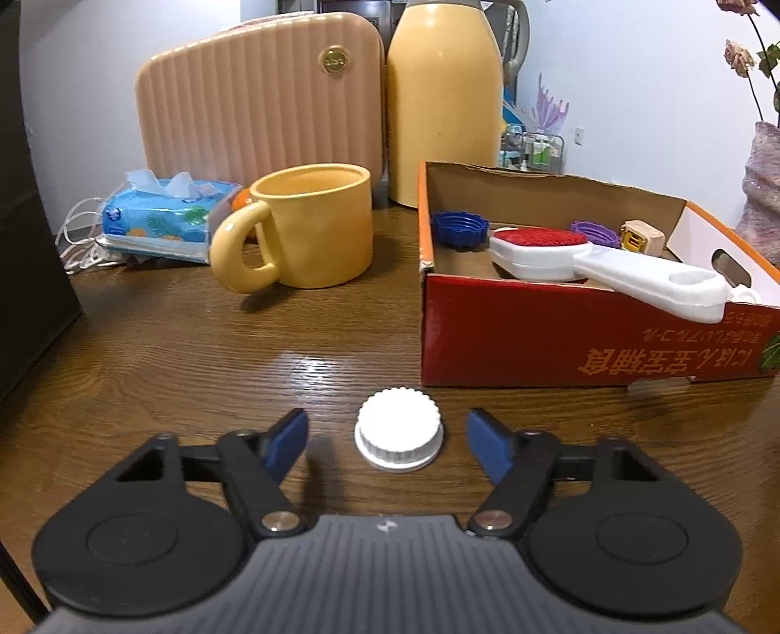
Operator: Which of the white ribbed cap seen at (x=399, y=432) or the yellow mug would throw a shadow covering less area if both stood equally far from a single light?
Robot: the white ribbed cap
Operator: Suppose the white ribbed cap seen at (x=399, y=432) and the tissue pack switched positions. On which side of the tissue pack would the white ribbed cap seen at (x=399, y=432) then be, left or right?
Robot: left
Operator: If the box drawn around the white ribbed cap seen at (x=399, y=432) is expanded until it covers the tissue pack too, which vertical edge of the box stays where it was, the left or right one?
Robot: right
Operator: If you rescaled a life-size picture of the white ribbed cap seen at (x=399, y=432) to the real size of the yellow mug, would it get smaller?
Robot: no
